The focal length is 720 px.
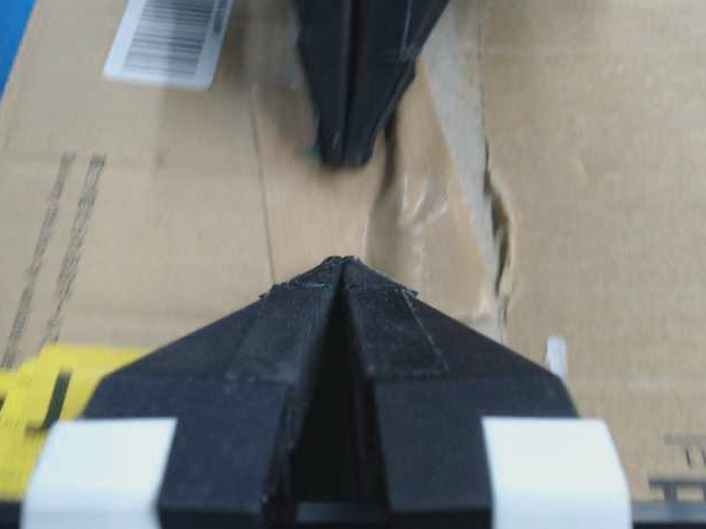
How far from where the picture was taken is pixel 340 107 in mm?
153

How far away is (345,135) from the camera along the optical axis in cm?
15.7

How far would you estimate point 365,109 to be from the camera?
15.3 centimetres

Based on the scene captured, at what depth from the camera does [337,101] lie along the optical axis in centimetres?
15.2

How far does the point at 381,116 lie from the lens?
0.504ft

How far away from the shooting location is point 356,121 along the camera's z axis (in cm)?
15.4

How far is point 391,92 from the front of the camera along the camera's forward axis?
15.1 centimetres
